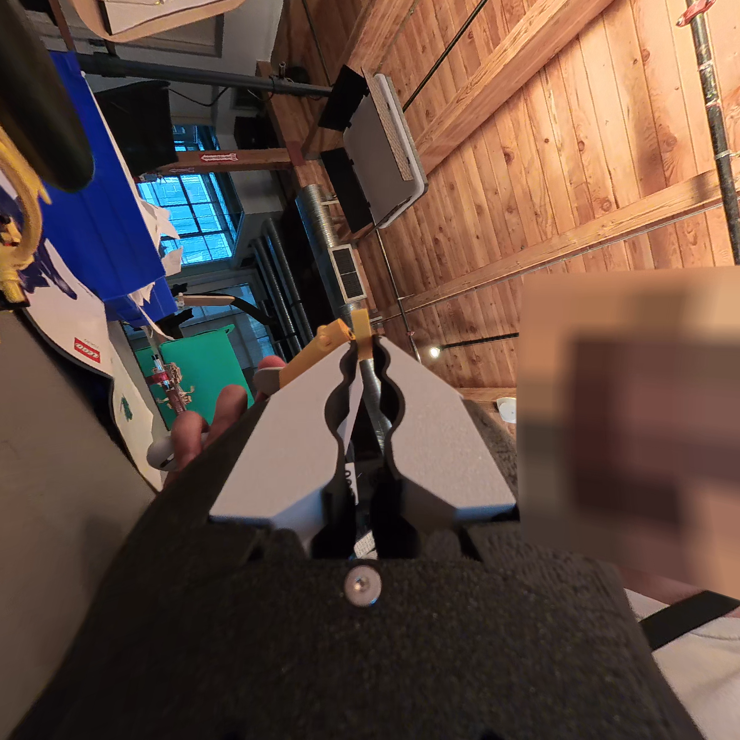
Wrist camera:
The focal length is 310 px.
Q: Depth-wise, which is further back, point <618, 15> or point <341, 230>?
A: point <341, 230>
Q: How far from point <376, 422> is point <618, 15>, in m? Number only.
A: 4.15
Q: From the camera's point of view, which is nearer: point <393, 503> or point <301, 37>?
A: point <393, 503>
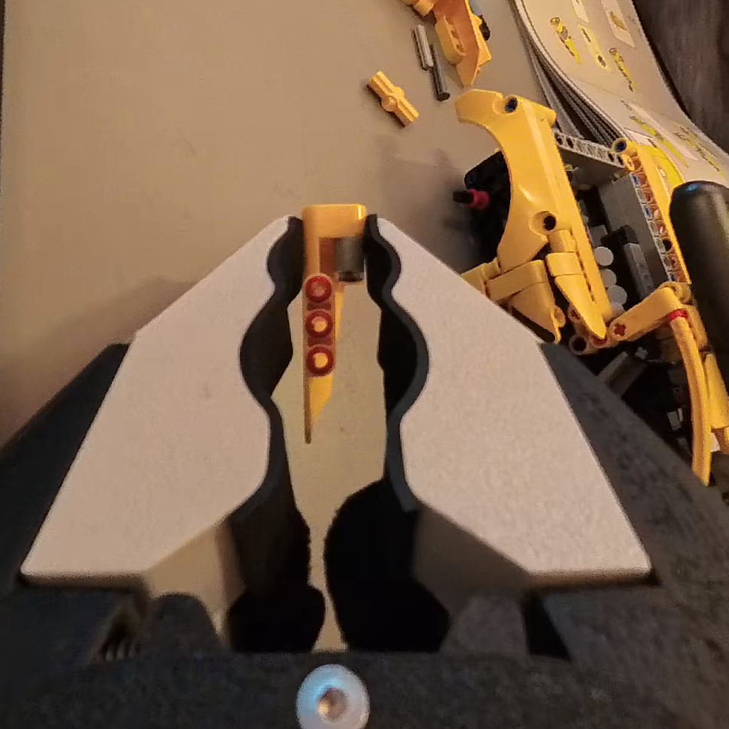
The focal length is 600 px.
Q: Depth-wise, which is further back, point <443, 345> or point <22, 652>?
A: point <443, 345>
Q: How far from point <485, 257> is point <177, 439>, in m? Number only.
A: 0.20
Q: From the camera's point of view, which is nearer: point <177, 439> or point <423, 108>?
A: point <177, 439>
